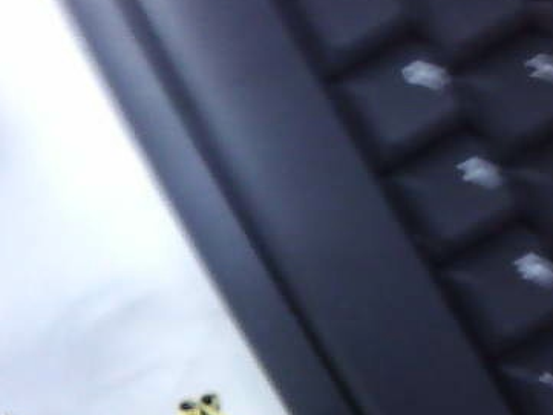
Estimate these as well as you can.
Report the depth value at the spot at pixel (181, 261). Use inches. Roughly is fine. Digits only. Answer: 5
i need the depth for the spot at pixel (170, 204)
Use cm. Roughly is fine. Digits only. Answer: 14
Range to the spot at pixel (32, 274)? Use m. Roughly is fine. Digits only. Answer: 0.14
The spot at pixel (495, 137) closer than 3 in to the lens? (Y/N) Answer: N.
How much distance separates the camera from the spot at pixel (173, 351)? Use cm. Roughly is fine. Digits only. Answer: 14
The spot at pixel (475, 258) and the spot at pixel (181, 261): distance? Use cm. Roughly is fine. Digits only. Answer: 6
